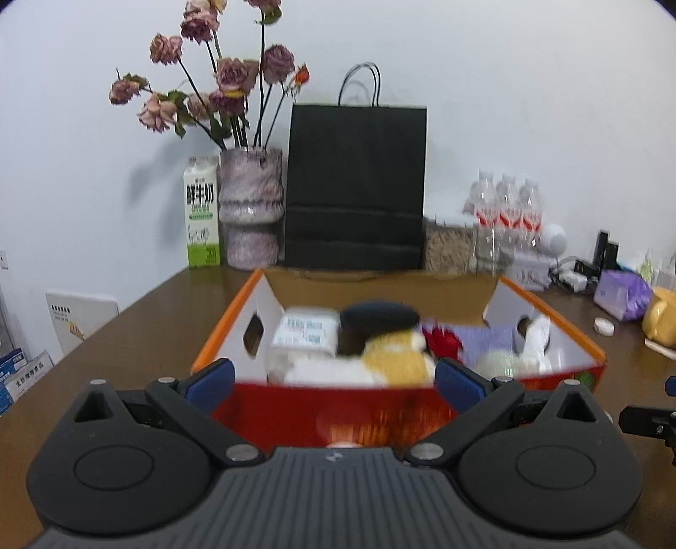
Input: How far are the yellow-and-white plush near (380, 363) and the dark oval case near (380, 314) from each other (centimeters)? Roughly is fine.
Output: 6 centimeters
Input: The dark oval case: how long (centimeters)? Roughly is fine.
Output: 7 centimeters
Input: Camera-to-yellow-and-white plush range (centimeters)? Roughly is fine.
Output: 23 centimeters
Input: Checking: how far is the white packet from my camera right now (centimeters)? Roughly is fine.
Output: 30 centimeters
